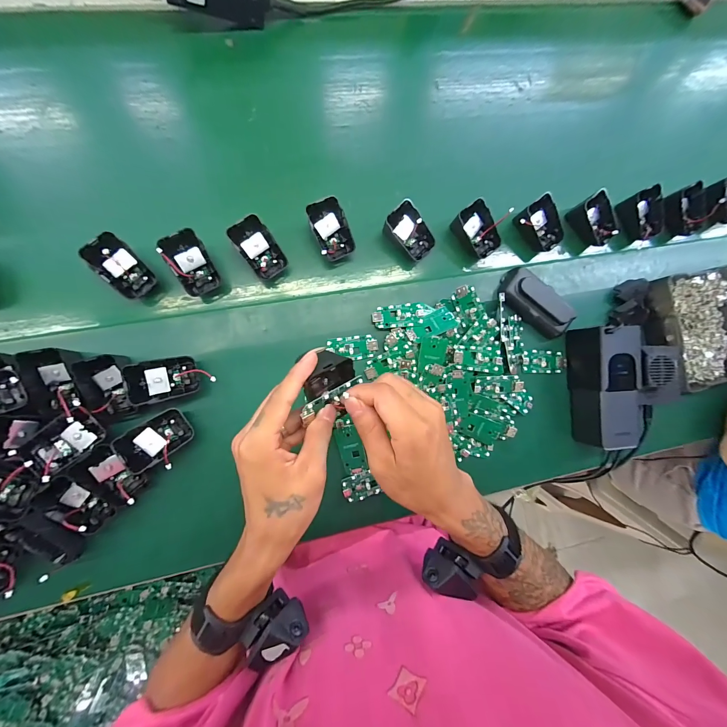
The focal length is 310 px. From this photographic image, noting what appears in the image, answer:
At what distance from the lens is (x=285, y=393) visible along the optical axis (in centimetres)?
22.8

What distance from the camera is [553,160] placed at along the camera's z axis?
20.77 inches

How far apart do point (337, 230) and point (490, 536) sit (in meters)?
0.368

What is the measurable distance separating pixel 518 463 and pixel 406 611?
246 millimetres

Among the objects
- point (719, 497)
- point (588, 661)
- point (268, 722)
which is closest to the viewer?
point (268, 722)

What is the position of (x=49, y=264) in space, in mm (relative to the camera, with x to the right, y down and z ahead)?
(-413, -130, 412)

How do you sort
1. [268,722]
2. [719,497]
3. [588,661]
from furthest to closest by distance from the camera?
[719,497] > [588,661] > [268,722]

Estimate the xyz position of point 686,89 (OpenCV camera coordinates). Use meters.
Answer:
(0.565, -0.478, 0.546)

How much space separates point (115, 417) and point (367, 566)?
33.3 centimetres

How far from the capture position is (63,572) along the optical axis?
333 millimetres

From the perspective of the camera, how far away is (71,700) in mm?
558

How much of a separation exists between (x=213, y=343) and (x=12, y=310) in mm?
237

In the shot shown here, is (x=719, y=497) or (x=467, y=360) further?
(x=719, y=497)

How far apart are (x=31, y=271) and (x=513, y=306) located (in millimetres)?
621

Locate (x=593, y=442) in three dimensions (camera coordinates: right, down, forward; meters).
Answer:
(0.304, 0.104, 0.413)

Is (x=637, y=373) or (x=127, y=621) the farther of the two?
(x=127, y=621)

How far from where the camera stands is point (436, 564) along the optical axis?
0.937 feet

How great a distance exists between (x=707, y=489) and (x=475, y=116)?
73.1cm

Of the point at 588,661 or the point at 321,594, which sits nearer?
the point at 588,661

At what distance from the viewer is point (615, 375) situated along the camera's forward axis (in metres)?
0.387

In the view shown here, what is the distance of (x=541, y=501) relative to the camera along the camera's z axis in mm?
1173

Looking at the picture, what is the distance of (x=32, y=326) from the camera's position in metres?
0.363

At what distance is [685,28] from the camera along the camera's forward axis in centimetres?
53.6
